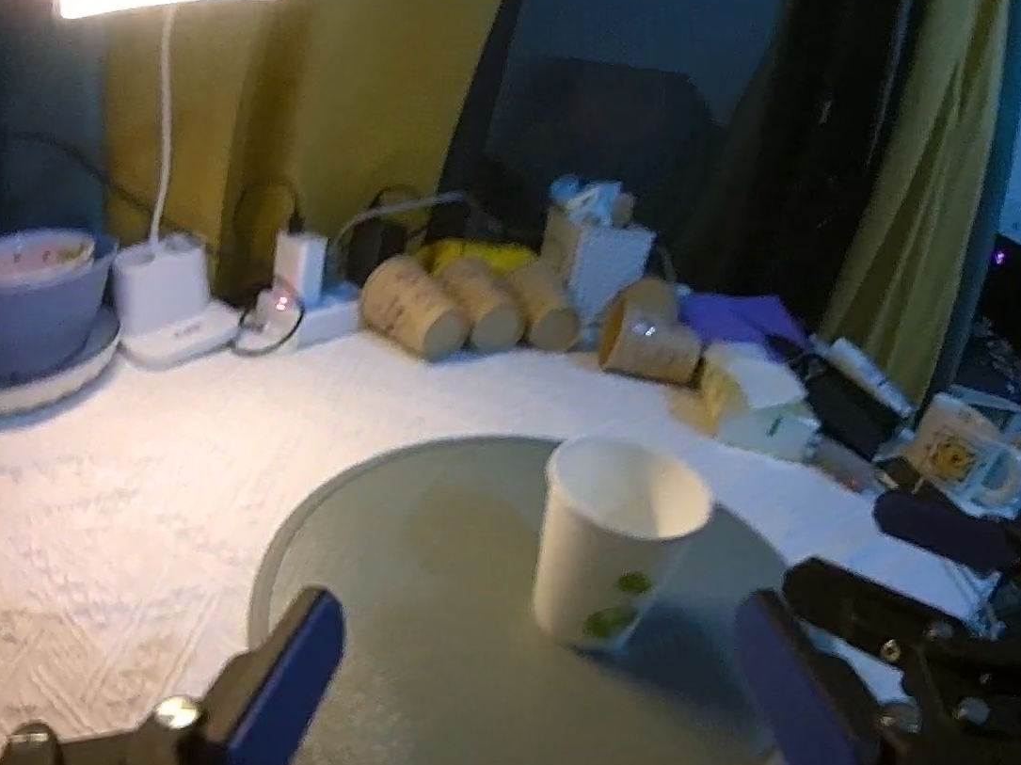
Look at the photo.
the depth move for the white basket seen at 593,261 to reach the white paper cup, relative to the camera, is closer
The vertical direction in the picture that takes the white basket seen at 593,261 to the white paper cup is down.
